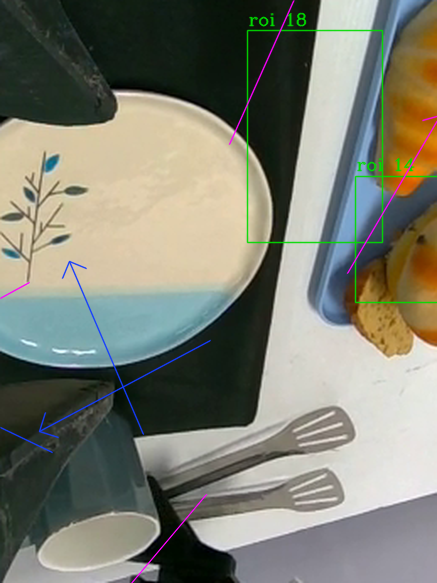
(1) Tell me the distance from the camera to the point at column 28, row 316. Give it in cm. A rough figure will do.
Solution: I'd estimate 43 cm.
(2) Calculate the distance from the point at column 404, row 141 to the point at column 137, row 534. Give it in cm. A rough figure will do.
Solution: Somewhere around 31 cm.
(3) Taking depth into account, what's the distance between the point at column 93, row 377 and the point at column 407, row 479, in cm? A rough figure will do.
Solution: About 48 cm apart.
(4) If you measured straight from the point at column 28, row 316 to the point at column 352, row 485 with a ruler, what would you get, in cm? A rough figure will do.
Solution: Straight line: 49 cm.
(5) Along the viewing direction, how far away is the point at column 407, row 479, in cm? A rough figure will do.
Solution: Approximately 81 cm.
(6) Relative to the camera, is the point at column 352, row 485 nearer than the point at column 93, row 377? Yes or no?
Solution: No
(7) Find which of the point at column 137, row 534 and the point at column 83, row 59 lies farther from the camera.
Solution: The point at column 137, row 534.
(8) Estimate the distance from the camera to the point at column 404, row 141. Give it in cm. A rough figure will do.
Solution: The depth is 40 cm.
